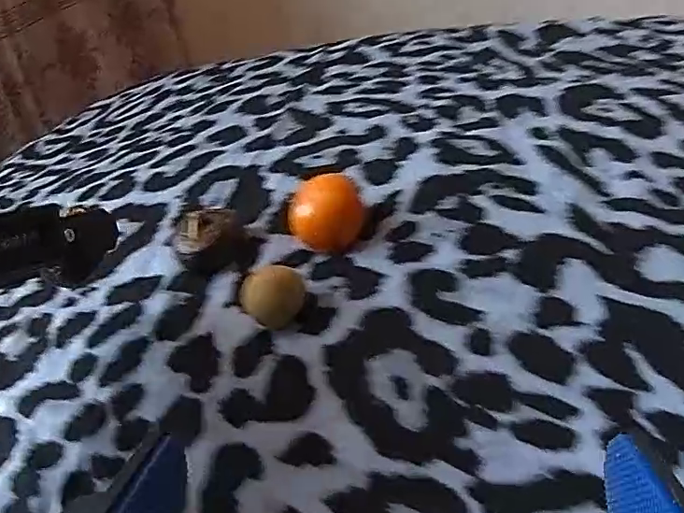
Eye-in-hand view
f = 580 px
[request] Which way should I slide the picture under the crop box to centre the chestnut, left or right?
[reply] right
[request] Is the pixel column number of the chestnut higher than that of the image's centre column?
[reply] no
